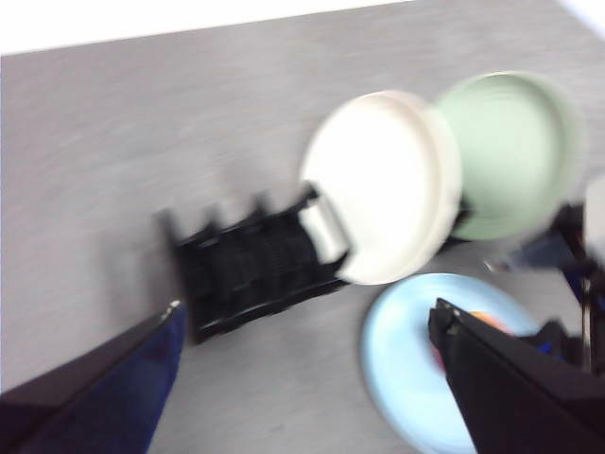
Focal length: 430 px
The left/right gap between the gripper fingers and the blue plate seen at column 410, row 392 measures 0.104 meters to the right.
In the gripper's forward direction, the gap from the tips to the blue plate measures 0.241 meters.
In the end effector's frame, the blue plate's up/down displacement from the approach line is 0.243 meters down.
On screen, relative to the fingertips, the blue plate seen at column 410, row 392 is lower.
